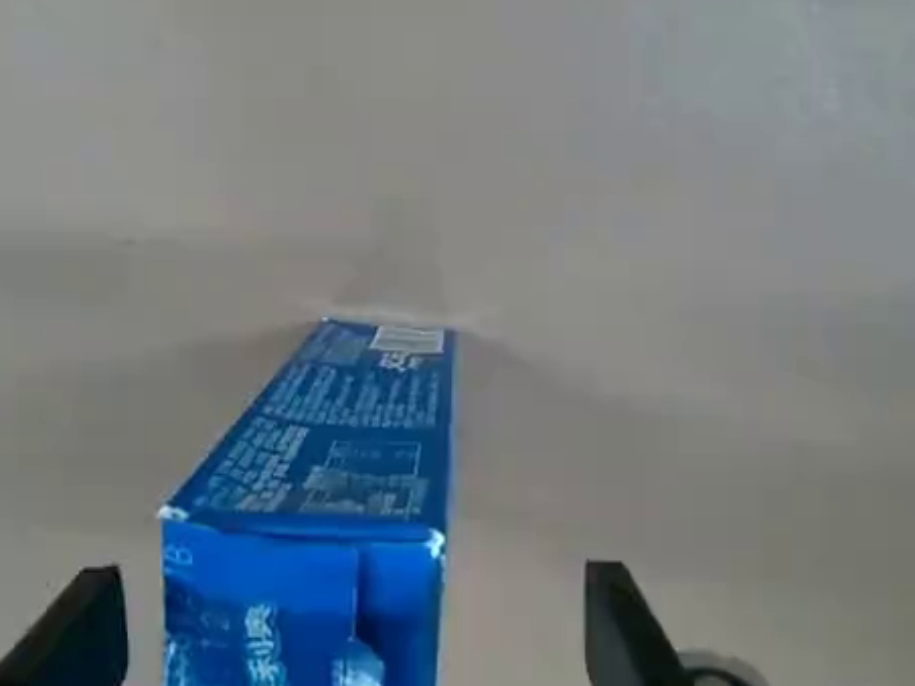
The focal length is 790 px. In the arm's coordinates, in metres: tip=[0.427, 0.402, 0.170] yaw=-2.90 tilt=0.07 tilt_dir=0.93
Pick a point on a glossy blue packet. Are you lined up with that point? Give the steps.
Glossy blue packet: at (302, 634)
Where the gripper would land: (362, 569)
Offset right in the image ≈ -0.009 m
Offset up in the image ≈ -0.005 m
Image right, in the arm's axes = (cos(yaw), sin(yaw)) = (cos(-2.90), sin(-2.90)) = (-0.971, -0.239)
Image up, in the arm's axes = (-sin(yaw), cos(yaw)) = (0.239, -0.971)
Move = offset right · image right + offset up · image up = -0.009 · (-0.971, -0.239) + (-0.005) · (0.239, -0.971) = (0.008, 0.007) m
New position = tip + move = (0.427, 0.402) + (0.008, 0.007) = (0.435, 0.409) m
Length of the move = √(0.008² + 0.007²) = 0.011 m
Lined up (within 0.02 m)? 0.011 < 0.02, so yes
